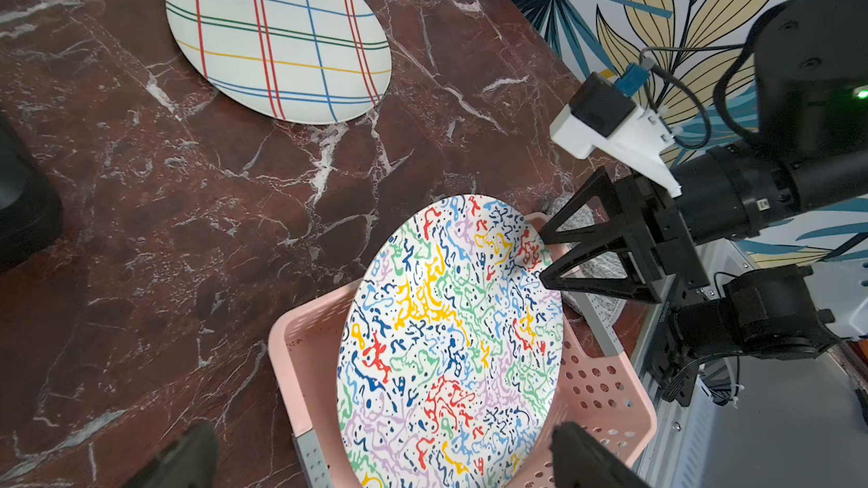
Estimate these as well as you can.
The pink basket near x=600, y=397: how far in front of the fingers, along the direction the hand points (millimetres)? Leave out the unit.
182
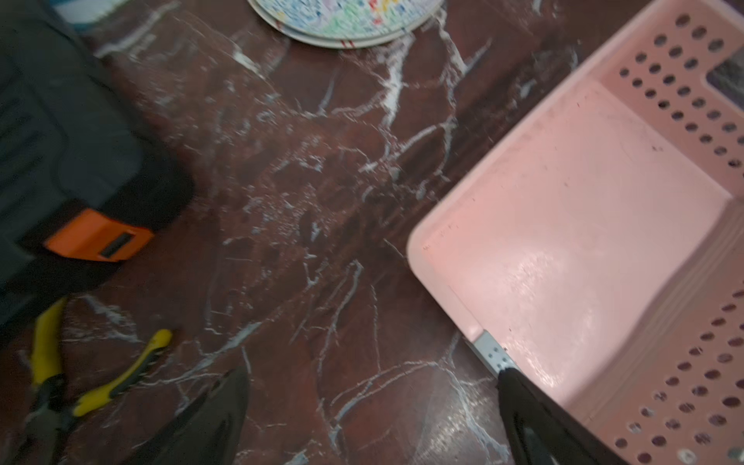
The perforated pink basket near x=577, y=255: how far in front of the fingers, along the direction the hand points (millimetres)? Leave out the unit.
136
